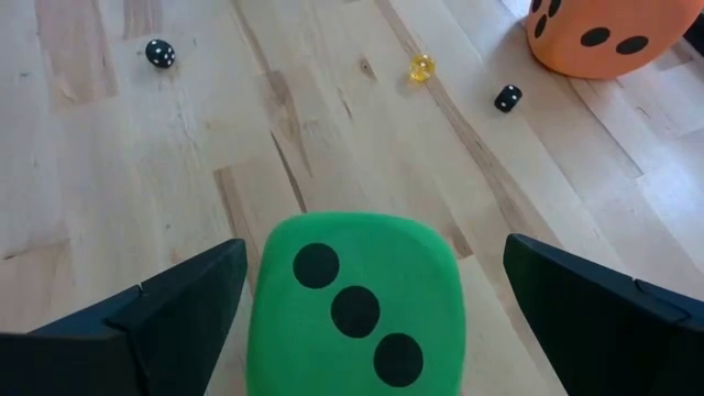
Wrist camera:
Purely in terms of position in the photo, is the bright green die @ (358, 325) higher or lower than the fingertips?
Lower.
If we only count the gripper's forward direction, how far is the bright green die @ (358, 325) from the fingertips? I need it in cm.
0.6
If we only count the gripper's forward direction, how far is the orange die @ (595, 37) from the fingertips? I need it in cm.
17.1
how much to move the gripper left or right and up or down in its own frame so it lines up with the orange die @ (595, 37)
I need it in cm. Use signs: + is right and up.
15.8, 7.2
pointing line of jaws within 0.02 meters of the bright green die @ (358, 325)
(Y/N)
N.
